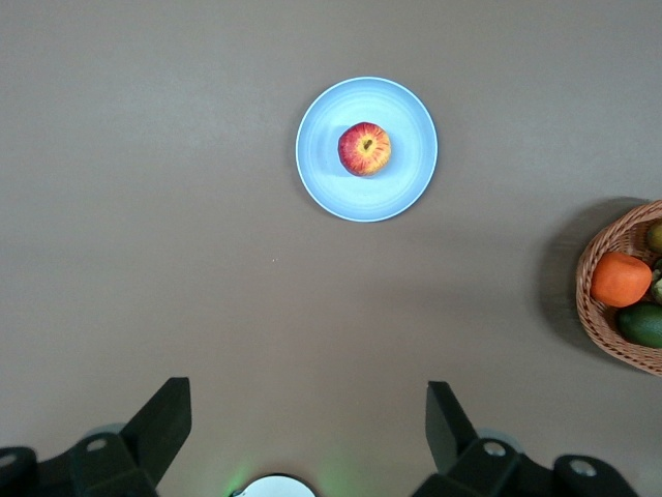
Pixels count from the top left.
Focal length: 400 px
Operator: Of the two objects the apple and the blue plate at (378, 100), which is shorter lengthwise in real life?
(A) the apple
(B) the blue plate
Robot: A
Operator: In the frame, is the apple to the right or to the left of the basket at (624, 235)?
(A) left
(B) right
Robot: A
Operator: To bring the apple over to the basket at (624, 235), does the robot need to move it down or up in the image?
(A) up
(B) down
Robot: B
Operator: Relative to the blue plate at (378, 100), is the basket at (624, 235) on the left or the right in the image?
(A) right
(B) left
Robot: A
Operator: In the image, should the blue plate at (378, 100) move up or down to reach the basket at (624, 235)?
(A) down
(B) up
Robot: A
